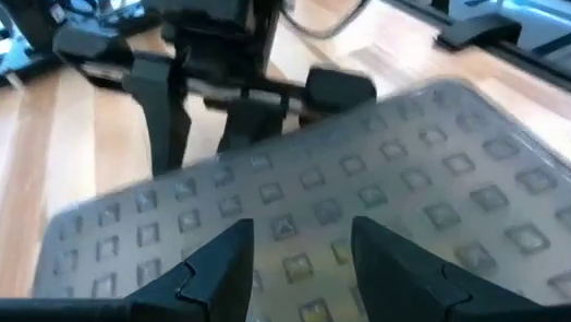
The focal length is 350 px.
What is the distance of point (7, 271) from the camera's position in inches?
8.70

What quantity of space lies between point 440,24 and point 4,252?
1.304 ft

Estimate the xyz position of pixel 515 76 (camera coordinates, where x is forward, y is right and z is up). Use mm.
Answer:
(259, 165, 60)

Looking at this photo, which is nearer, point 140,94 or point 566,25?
point 140,94

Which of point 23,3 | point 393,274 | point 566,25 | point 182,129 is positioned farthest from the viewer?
point 566,25

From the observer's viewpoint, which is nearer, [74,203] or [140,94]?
[140,94]

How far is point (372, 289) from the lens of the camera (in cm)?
8.9

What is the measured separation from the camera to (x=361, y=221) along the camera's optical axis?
10.2 cm

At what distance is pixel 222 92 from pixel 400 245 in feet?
0.473

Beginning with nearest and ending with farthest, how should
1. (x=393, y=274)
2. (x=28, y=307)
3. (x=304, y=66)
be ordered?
(x=28, y=307) → (x=393, y=274) → (x=304, y=66)

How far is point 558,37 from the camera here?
170.8cm

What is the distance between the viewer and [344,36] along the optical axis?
349mm

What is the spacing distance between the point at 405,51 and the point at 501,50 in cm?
7.1

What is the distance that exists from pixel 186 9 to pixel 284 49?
0.214 meters

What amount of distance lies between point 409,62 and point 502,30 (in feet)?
0.259

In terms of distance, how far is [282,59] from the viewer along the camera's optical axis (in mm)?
342

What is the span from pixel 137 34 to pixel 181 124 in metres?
0.314

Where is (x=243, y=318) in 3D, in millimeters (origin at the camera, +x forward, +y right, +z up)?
(88, -11, -40)

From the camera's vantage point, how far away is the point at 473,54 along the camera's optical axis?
28.9 cm

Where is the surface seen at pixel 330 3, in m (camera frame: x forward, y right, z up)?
(0.410, 0.051, 0.179)

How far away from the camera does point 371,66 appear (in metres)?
0.305

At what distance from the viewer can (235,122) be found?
0.196m

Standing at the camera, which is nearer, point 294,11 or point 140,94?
point 140,94
